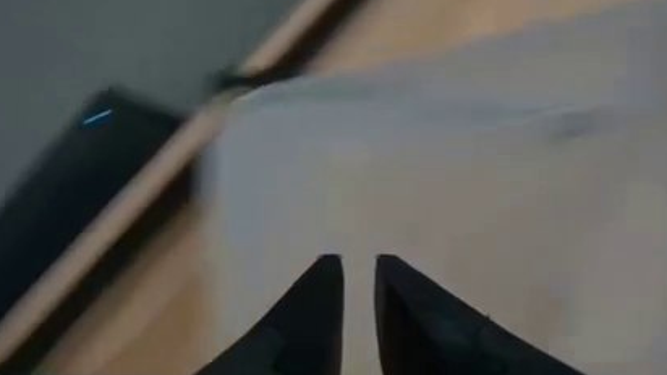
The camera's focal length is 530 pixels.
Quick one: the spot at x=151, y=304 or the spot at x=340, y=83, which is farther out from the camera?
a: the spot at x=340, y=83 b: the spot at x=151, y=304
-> a: the spot at x=340, y=83
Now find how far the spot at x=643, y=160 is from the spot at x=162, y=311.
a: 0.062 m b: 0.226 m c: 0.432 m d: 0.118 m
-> c: 0.432 m
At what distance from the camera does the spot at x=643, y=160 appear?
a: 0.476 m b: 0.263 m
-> a: 0.476 m
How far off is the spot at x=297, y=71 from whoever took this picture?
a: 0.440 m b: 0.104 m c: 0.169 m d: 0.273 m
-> a: 0.440 m
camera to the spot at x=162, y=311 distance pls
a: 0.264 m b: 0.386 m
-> b: 0.386 m
